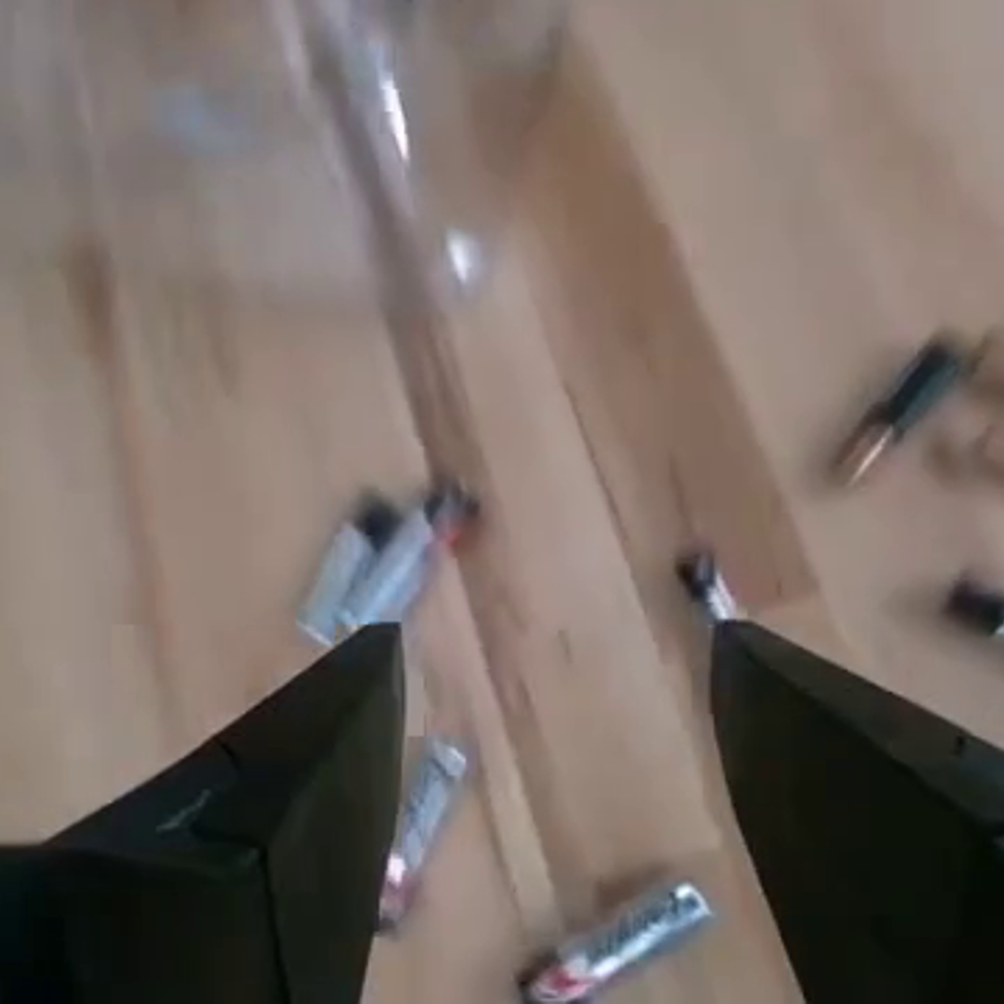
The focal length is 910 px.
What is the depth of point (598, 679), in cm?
23.5
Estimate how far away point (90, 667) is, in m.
0.272
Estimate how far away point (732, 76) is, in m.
0.266
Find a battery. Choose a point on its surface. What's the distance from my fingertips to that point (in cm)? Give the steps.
Where the fingertips would meet: at (572, 658), depth ≈ 10.9 cm
Battery: at (442, 771), depth ≈ 23.9 cm
Ahead = object depth − fingertip depth = 23.9 − 10.9 = 13.0 cm
Right of the fingertips ≈ -2.2 cm
Down from the fingertips ≈ 5.2 cm
Straight-line distance = √(ahead² + right² + down²) = √(13.0² + (-2.2)² + 5.2²) = 14.2 cm
